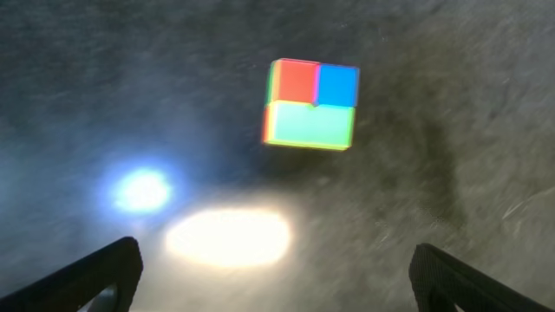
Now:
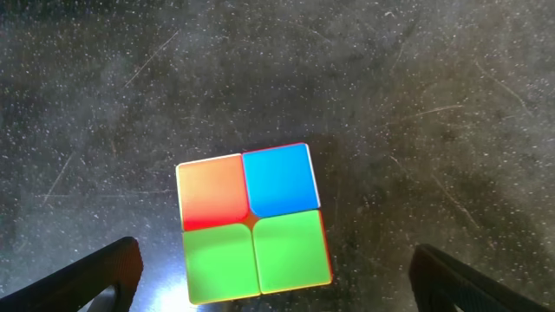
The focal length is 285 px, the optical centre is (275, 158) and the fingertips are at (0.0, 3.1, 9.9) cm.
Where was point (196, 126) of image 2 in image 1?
[267, 34]
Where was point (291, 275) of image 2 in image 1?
[327, 137]
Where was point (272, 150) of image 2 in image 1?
[337, 66]
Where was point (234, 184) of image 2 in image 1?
[310, 80]
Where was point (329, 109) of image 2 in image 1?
[363, 51]
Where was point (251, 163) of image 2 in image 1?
[323, 70]
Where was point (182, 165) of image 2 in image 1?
[281, 59]
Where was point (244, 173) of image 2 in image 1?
[318, 75]
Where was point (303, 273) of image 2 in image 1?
[333, 138]
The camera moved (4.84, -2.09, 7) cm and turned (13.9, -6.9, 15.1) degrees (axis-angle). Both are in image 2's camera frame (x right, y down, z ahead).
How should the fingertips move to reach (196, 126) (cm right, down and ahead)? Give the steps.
Same point in image 1: (267, 34)
Lens distortion: small
With the camera's turn undone = (267, 34) rotated by (-13.9, 6.9, -15.1) degrees = (279, 111)
Disparity in x = 279 - 196 = 83 px
Pixels from centre = 279 - 275 = 4 px
Depth = (focal length * move right - pixels from centre * move ahead) / disparity = (285 * 4.84 - 4 * 7) / 83 = (1379.4 - 28) / 83 = 1351.4 / 83 = 16.3 cm
Right of the camera = (x - centre x) * depth / focal length = (196 - 275) * 16.3 / 285 = -4.5 cm
Down from the camera = (y - centre y) * depth / focal length = (126 - 158) * 16.3 / 285 = -1.8 cm
Offset = (right, down, depth) - fingertips = (-4.5, -1.8, 16.3) - (0.0, 3.1, 9.9) = (-4.5, -4.9, 6.4) cm
Is that point where the fingertips would close? no
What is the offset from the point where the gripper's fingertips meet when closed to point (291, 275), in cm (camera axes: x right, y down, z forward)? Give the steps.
Same point in image 1: (327, 137)
Lens distortion: small
With the camera's turn undone = (327, 137) rotated by (-13.9, 6.9, -15.1) degrees = (365, 188)
Disparity in y = 188 - 275 = -87 px
Pixels from centre = 188 - 158 = 30 px
Depth = (focal length * move down - pixels from centre * move ahead) / disparity = (285 * (-2.09) - 30 * 7) / (-87) = (-595.65 - 210) / (-87) = -805.65 / (-87) = 9.3 cm
Right of the camera = (x - centre x) * depth / focal length = (291 - 275) * 9.3 / 285 = 0.5 cm
Down from the camera = (y - centre y) * depth / focal length = (275 - 158) * 9.3 / 285 = 3.8 cm
Offset = (right, down, depth) - fingertips = (0.5, 3.8, 9.3) - (0.0, 3.1, 9.9) = (0.5, 0.7, -0.6) cm
Is that point where the fingertips would close? yes
